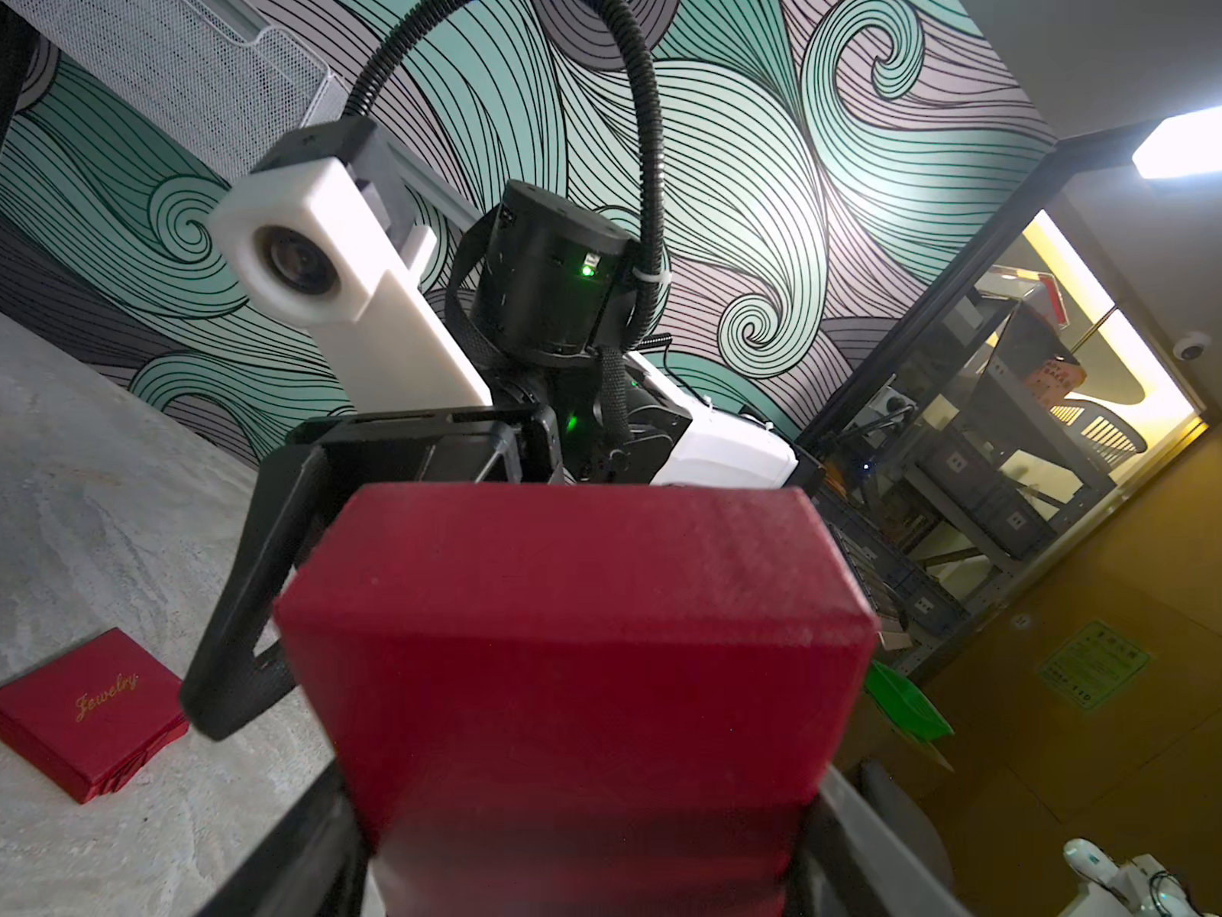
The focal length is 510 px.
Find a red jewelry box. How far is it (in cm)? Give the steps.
Position in the image: (85, 714)
Edges: (47, 664), (137, 770)
Size in pixels = √((137 - 47)² + (770 - 664)²) = 139 px
Actual size ≈ 9.4 cm
Distance from the camera = focal length × actual size / size in pixels = 510 × 9.4 / 139 = 34.5 cm
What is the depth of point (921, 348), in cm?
69.1
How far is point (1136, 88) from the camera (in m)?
0.554
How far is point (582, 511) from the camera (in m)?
0.086
